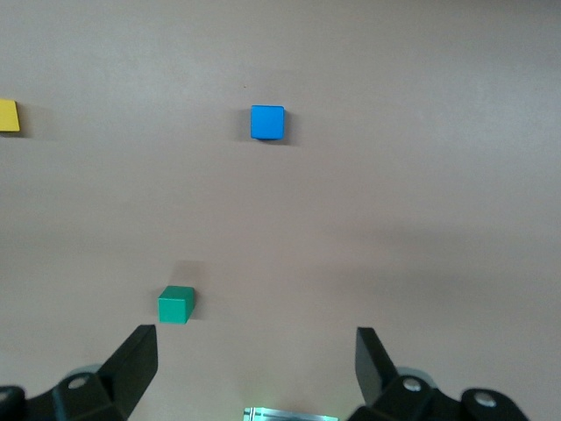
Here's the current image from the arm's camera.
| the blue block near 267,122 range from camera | 52.0 cm. |
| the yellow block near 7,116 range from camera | 55.4 cm. |
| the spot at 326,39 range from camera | 53.8 cm. |
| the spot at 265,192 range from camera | 59.7 cm. |
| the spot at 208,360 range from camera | 67.6 cm. |
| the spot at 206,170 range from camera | 58.9 cm. |
